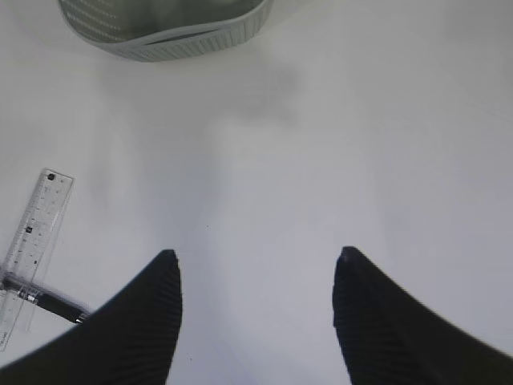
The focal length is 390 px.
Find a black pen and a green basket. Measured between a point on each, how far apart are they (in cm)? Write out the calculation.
Black pen: at (48, 303), depth ≈ 34.8 cm
Green basket: at (169, 33), depth ≈ 24.4 cm
Gap across the image ≈ 23.7 cm
Depth gap = 34.8 - 24.4 = 10.4 cm
Total distance = √(gap across the image² + depth gap²) = √(23.7² + 10.4²) = 25.9 cm
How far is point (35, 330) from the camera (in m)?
0.36
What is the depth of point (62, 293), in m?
0.36
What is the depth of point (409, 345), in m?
0.07
